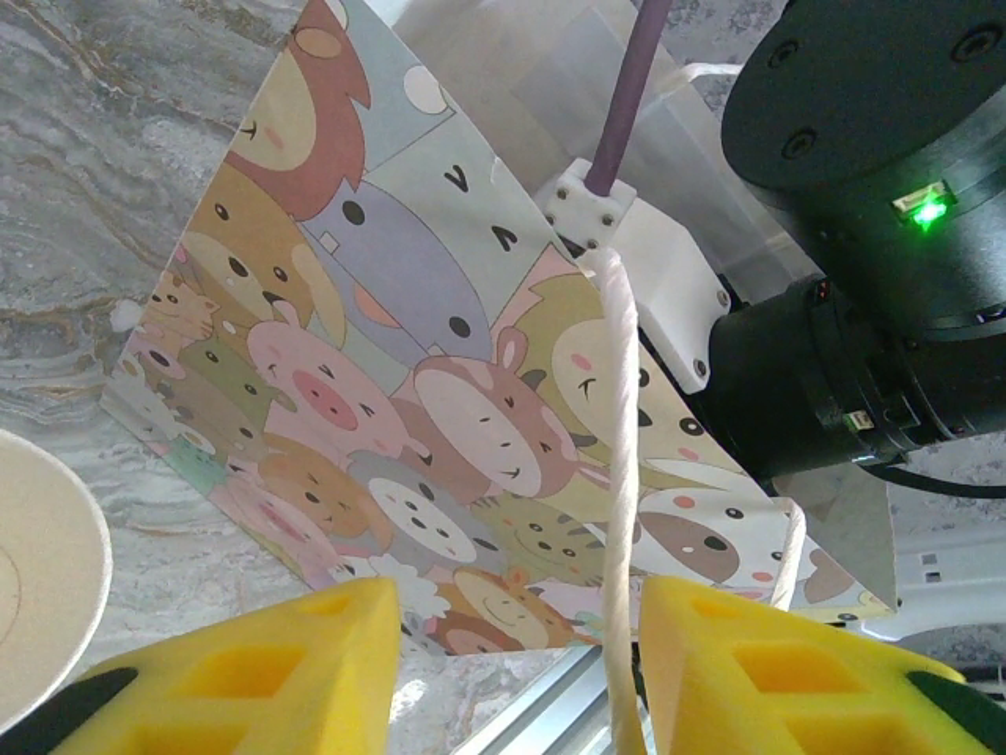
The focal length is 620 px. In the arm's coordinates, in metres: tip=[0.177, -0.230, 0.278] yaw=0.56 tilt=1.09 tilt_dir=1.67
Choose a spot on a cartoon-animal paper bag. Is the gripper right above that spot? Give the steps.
Cartoon-animal paper bag: at (368, 360)
Going straight down, the gripper lands at: (139, 664)
Gap right in the image ~ 0.005 m
Gap up in the image ~ 0.076 m
Image right, in the arm's axes = (cos(yaw), sin(yaw)) = (cos(0.56), sin(0.56)) = (0.847, 0.531)
Image up, in the arm's axes = (-sin(yaw), cos(yaw)) = (-0.531, 0.847)
Move = gap right * image right + gap up * image up = 0.005 * (0.847, 0.531) + 0.076 * (-0.531, 0.847) = (-0.036, 0.067) m
New position = tip + move = (0.177, -0.230) + (-0.036, 0.067) = (0.141, -0.163) m
Distance to move = sqrt((-0.036)**2 + 0.067**2) = 0.076 m
Lined up (within 0.02 m)? 0.076 >= 0.02, so no
